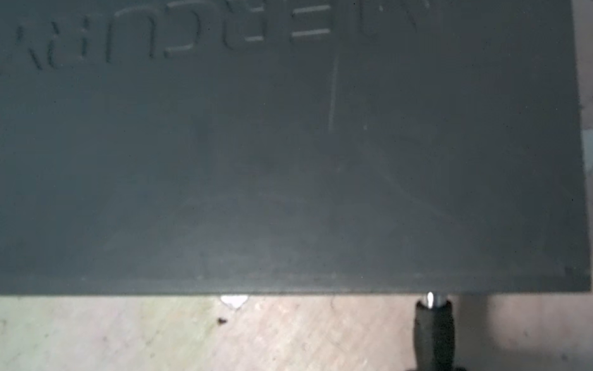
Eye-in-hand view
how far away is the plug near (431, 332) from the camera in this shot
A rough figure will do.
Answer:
Approximately 0.09 meters.
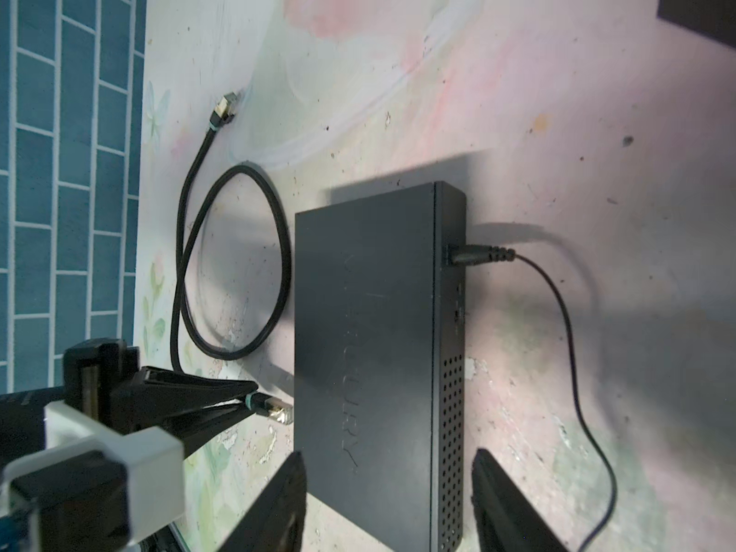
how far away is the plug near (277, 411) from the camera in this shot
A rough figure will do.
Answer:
Approximately 0.22 meters.
